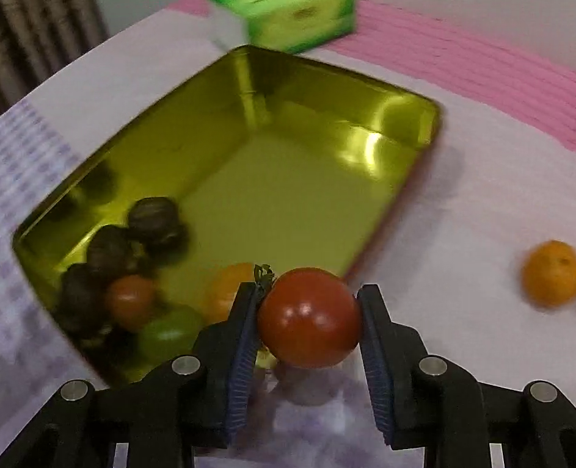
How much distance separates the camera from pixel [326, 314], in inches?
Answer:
4.1
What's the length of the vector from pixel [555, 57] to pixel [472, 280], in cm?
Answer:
31.2
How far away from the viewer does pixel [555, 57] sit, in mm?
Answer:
305
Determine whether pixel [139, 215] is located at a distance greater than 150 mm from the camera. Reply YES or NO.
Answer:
YES
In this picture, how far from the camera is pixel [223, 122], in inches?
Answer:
11.6
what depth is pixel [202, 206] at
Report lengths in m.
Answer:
0.247
